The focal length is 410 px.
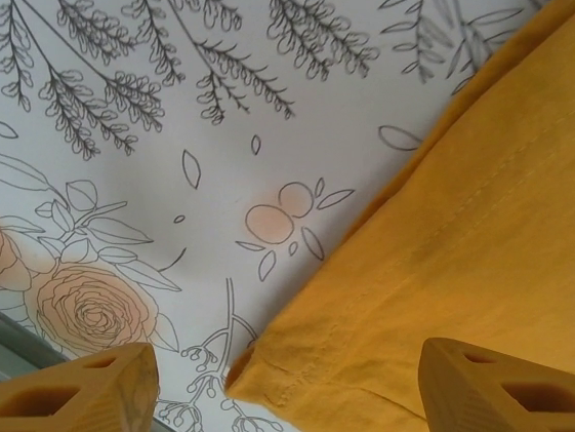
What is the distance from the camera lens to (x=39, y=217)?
109 mm

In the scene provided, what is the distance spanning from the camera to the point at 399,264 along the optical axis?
107mm

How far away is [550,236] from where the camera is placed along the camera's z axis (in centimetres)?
10.1

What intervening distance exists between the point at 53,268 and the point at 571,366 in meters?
0.156

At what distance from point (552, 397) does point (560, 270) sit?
0.046 meters

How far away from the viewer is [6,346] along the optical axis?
0.436ft

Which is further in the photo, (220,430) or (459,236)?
(220,430)

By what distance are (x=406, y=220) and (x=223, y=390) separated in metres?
0.085

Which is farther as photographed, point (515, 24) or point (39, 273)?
point (39, 273)

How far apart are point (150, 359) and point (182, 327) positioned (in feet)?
0.110

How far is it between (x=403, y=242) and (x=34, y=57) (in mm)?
99

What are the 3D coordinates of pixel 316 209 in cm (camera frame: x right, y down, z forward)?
(0.7, -0.2, 10.3)

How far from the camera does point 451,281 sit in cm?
10.8

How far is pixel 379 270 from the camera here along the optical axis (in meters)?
0.108

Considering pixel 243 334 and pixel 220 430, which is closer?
pixel 243 334

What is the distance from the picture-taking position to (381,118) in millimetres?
92

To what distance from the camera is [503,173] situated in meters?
0.094

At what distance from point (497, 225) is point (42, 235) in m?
0.122

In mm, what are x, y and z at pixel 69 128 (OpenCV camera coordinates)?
(-54, -21, 97)

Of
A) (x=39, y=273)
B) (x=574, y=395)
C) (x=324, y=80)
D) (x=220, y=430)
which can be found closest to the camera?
(x=574, y=395)

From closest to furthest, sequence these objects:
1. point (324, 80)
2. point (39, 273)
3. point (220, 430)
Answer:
1. point (324, 80)
2. point (39, 273)
3. point (220, 430)

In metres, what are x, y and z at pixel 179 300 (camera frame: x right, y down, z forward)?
(-0.032, 0.025, 0.119)

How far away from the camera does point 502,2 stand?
8.0cm
